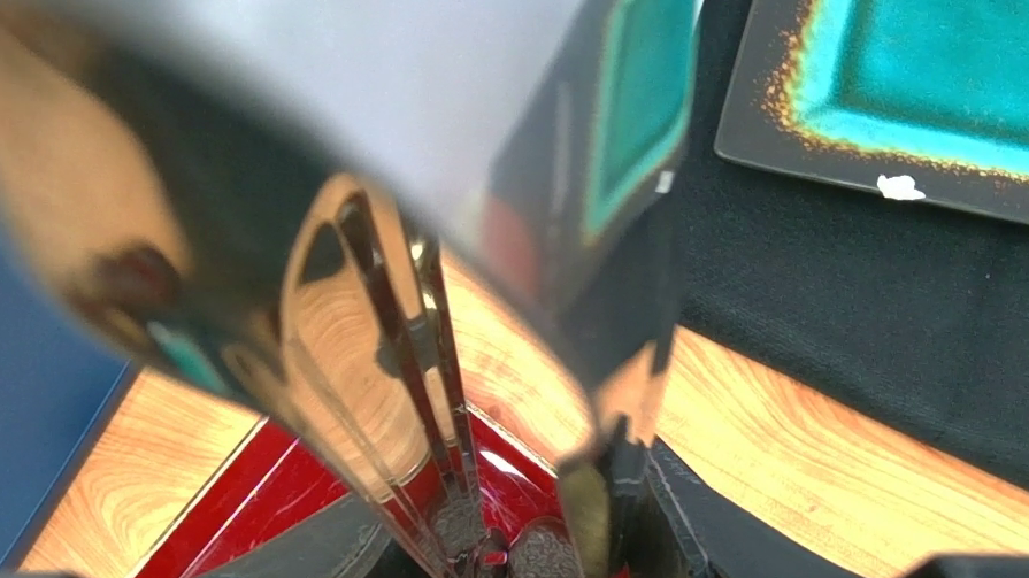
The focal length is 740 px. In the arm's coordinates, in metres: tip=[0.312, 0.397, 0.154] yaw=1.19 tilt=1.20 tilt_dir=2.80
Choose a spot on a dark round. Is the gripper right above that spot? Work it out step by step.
Dark round: pixel (544, 565)
Spot straight below the gripper: (569, 520)
Error right in the picture ≈ -0.009 m
Error up in the picture ≈ -0.015 m
Picture right, in the arm's axes = (cos(yaw), sin(yaw)) = (cos(1.19), sin(1.19)) = (0.372, 0.928)
Picture up, in the arm's axes = (-sin(yaw), cos(yaw)) = (-0.928, 0.372)
Move = error right × picture right + error up × picture up = -0.009 × (0.372, 0.928) + (-0.015) × (-0.928, 0.372) = (0.011, -0.014) m
New position = tip + move = (0.312, 0.397) + (0.011, -0.014) = (0.323, 0.383) m
Length of the move = √(0.011² + (-0.014)²) = 0.018 m
Lined up (within 0.02 m)? 0.018 < 0.02, so yes
